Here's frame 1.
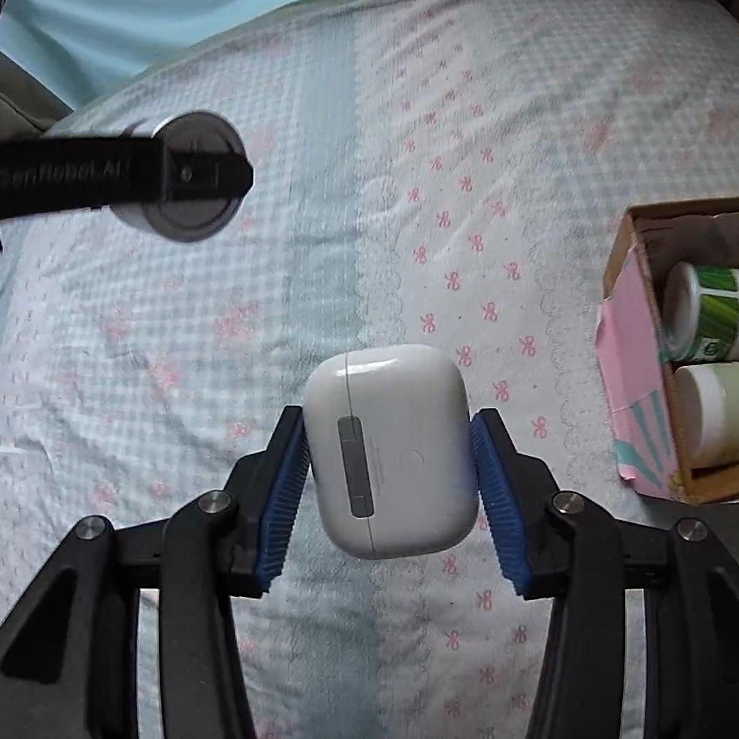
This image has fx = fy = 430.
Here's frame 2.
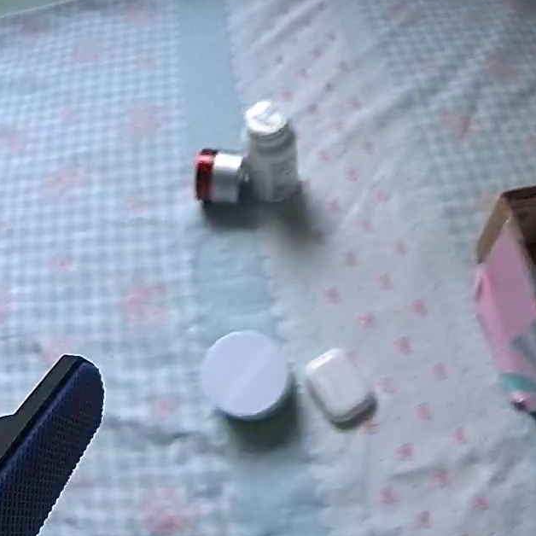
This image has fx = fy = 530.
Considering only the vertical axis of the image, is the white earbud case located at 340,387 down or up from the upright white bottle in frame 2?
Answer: Down
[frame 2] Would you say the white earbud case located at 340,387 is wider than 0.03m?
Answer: Yes
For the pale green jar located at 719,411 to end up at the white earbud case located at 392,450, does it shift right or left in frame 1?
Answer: Left
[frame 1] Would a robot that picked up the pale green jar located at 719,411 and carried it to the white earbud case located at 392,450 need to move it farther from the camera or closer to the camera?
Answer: Closer
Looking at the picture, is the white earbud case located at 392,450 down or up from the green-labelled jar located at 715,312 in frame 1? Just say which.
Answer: Down
